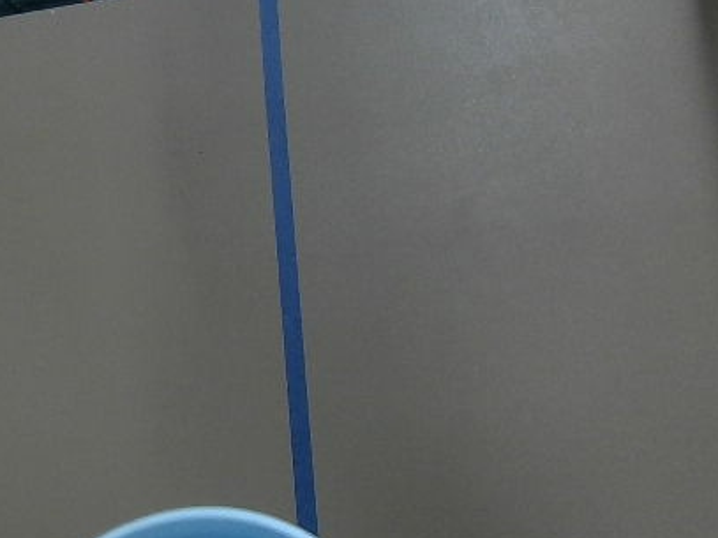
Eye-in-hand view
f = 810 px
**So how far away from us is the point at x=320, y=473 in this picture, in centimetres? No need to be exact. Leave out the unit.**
40

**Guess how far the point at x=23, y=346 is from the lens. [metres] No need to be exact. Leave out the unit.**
0.43

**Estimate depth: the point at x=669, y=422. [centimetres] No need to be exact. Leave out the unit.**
38

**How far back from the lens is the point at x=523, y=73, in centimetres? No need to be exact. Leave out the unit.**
41

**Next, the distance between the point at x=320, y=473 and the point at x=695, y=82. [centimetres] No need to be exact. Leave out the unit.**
26

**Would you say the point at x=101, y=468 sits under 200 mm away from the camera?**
no

